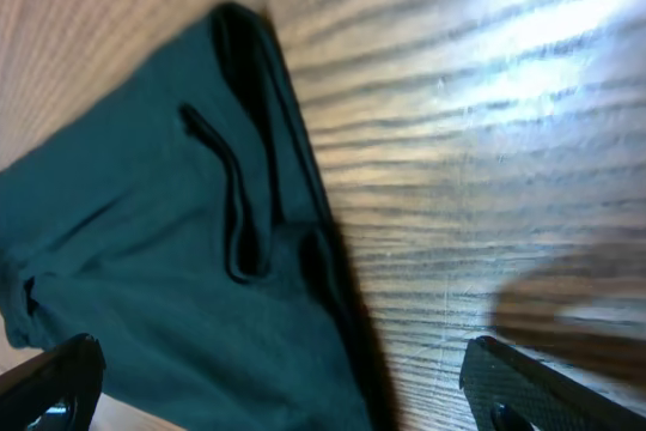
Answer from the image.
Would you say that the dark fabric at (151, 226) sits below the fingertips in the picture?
No.
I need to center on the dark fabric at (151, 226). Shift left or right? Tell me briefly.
Left, as far as I can tell.
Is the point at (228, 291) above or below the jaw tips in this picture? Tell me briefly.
In the picture, the point at (228, 291) is above the jaw tips.
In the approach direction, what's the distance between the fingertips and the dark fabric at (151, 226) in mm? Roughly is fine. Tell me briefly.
It's 111 millimeters.
